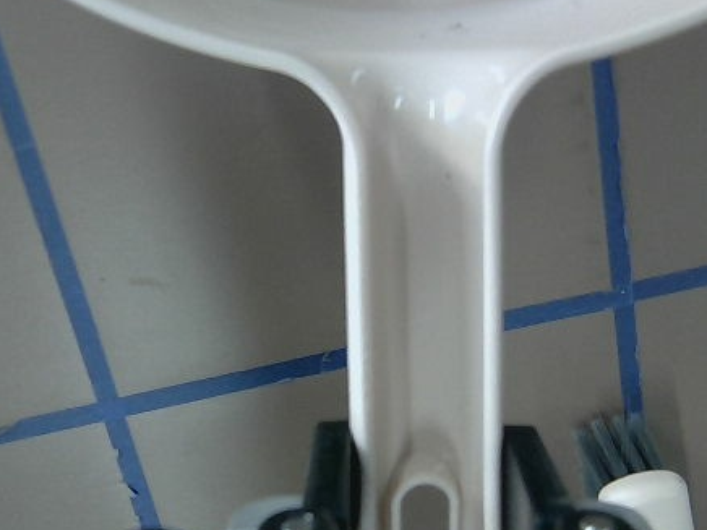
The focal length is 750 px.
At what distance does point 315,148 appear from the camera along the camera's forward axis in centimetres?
31.4

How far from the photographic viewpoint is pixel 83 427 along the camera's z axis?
1.085ft

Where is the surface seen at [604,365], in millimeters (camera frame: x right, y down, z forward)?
(116, 46, 342)

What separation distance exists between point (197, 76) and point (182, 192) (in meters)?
0.047

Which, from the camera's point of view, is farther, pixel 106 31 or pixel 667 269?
pixel 667 269

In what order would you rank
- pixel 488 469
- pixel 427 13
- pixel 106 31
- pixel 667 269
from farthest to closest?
1. pixel 667 269
2. pixel 106 31
3. pixel 427 13
4. pixel 488 469

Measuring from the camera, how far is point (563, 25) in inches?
6.36

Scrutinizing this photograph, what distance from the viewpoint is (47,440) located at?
0.331 m

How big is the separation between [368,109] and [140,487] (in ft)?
0.820

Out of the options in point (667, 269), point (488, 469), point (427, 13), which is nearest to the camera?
point (488, 469)

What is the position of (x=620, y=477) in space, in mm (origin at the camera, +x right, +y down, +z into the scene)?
(125, 100, 347)

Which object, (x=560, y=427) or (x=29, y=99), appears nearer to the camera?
(x=29, y=99)

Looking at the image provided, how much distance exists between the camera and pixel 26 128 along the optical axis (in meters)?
0.303

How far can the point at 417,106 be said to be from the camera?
0.150 meters

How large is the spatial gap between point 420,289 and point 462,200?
0.020 m

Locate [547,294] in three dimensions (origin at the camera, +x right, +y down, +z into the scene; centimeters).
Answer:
(8.7, 1.3, 33.4)

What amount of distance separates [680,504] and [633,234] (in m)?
0.125

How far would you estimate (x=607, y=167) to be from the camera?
324mm

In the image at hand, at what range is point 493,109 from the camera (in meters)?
0.147

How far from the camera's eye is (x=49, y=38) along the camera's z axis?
0.297m

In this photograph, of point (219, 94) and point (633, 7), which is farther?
point (219, 94)

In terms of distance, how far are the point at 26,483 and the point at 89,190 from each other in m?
0.136
